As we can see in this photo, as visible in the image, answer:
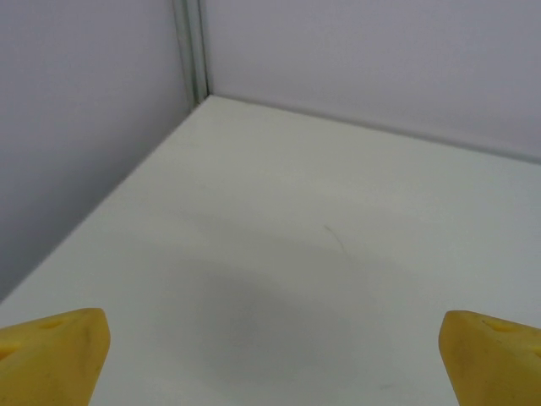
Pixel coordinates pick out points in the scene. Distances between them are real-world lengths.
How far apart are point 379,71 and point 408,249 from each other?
23.4 cm

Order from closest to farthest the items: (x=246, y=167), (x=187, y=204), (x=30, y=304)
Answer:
(x=30, y=304) → (x=187, y=204) → (x=246, y=167)

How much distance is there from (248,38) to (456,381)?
473mm

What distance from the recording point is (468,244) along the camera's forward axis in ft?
1.053

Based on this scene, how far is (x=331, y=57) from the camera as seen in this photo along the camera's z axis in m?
0.432

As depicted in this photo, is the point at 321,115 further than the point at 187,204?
Yes

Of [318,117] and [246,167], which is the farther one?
[318,117]

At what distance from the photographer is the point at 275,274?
28.9cm

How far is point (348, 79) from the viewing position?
0.439 m

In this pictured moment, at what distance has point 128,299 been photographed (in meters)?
0.268

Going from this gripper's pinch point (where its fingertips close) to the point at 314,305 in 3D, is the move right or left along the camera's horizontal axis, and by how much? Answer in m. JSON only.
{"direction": "right", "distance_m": 0.036}

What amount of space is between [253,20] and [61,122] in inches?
10.72

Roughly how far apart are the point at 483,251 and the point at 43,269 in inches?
15.87

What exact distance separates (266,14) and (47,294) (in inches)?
15.82

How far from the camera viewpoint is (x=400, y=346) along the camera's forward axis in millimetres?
247

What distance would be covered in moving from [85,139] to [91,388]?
36.4 centimetres

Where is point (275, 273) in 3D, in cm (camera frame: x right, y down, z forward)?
(0.6, 6.2, 29.0)

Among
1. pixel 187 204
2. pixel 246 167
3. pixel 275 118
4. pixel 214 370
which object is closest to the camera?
pixel 214 370

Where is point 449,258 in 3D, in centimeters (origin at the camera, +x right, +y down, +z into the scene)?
(17.0, 5.2, 30.7)

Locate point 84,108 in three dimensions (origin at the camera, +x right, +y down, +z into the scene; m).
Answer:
(-0.209, -0.108, 0.376)

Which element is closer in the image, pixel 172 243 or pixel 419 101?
pixel 172 243

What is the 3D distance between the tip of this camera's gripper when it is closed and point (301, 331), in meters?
0.174

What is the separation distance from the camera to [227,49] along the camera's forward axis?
1.582 ft

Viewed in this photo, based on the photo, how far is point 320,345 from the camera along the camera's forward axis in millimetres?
246

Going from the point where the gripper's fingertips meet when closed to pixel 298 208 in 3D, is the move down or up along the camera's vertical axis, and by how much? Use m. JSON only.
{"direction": "up", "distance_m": 0.029}

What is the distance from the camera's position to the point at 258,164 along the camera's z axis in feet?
1.311

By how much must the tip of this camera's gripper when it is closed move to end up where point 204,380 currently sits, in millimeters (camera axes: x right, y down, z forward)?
(-45, 87, 133)
